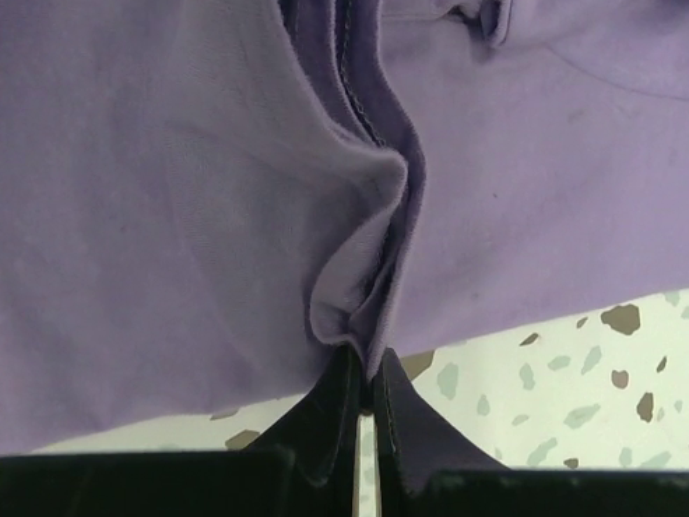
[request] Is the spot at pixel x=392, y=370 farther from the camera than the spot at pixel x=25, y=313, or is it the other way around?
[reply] the spot at pixel x=25, y=313
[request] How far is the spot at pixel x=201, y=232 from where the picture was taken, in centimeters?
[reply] 16.7 cm
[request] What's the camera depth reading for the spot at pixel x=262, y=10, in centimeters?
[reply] 12.6 cm
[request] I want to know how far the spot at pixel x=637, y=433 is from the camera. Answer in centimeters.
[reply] 26.7 cm
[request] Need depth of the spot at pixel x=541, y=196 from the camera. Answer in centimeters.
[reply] 20.3 cm
